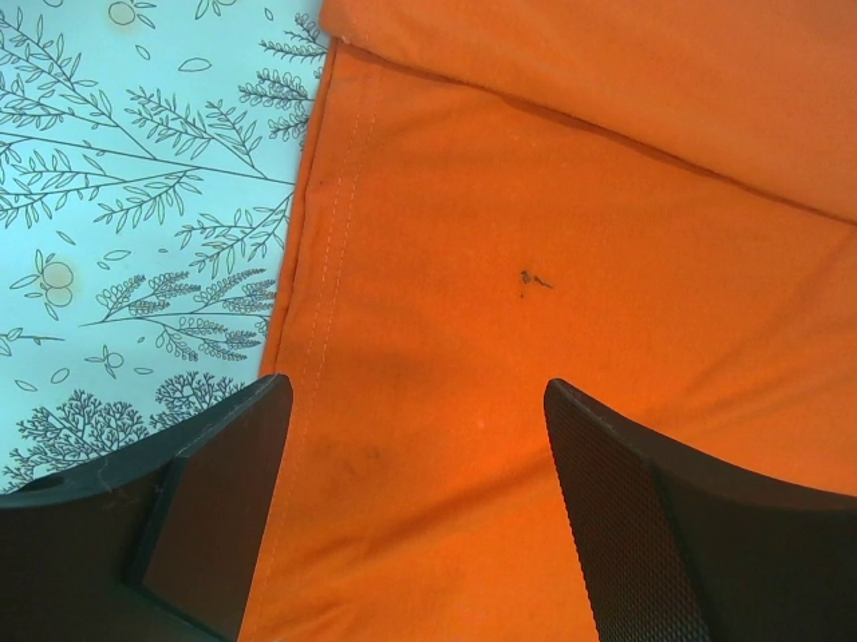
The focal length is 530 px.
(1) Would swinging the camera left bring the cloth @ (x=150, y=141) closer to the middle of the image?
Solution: yes
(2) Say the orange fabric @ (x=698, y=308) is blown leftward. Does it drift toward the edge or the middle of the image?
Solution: the middle
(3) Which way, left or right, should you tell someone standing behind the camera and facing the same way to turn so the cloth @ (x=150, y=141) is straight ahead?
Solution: left
